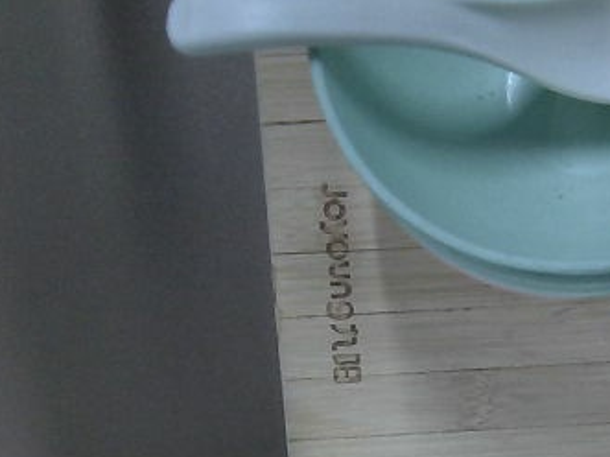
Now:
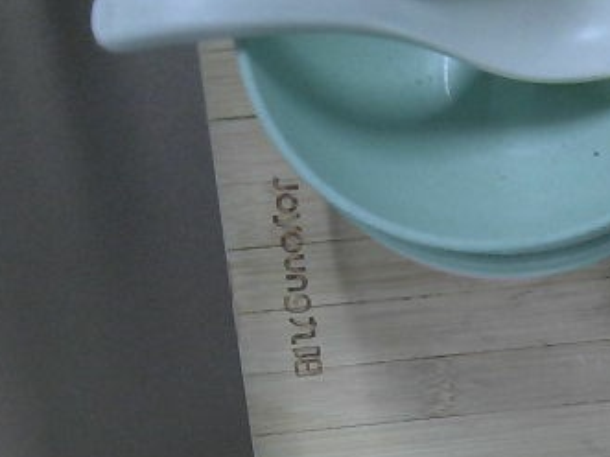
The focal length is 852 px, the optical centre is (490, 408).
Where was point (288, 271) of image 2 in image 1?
[332, 278]
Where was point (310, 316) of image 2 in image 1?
[352, 323]
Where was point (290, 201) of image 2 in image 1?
[337, 208]
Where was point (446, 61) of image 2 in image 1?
[510, 78]
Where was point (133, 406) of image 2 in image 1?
[169, 405]
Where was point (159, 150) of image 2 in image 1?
[208, 150]
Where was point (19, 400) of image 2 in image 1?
[55, 394]
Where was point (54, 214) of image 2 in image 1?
[100, 210]
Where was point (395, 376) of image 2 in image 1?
[433, 387]
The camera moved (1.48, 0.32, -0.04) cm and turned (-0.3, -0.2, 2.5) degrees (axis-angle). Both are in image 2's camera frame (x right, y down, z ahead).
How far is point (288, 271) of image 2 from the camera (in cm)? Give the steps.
Match in image 1: (332, 278)
Lens distortion: small
Corrected for the turn = (332, 278) rotated by (0.3, 0.2, -2.5) degrees = (329, 280)
Disparity in x = 329 − 288 = 41 px
Pixels from centre = 329 − 490 = -161 px
Depth = (focal length × move right − pixels from centre × move ahead) ÷ disparity = (852 × 1.48 − (-161) × (-0.04)) ÷ 41 = (1260.96 − 6.44) ÷ 41 = 1254.52 ÷ 41 = 30.6 cm
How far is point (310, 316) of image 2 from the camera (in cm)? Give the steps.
Match in image 1: (352, 323)
Lens distortion: small
Corrected for the turn = (352, 323) rotated by (0.3, 0.2, -2.5) degrees = (351, 325)
Disparity in x = 351 − 310 = 41 px
Pixels from centre = 351 − 490 = -139 px
Depth = (focal length × move right − pixels from centre × move ahead) ÷ disparity = (852 × 1.48 − (-139) × (-0.04)) ÷ 41 = (1260.96 − 5.56) ÷ 41 = 1255.4 ÷ 41 = 30.6 cm
